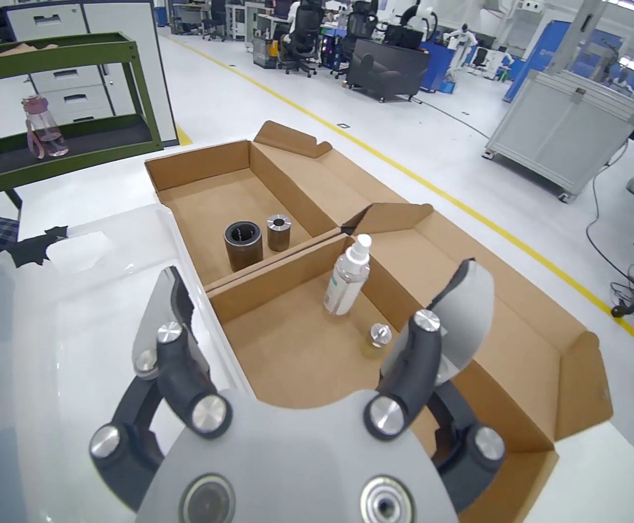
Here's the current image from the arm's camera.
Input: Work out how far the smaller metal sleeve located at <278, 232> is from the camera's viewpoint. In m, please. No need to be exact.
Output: about 0.37 metres
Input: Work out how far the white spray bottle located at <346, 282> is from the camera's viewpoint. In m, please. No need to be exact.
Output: about 0.27 metres
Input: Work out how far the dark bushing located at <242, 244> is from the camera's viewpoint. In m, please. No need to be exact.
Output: about 0.32 metres
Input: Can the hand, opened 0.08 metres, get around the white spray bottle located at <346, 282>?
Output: yes
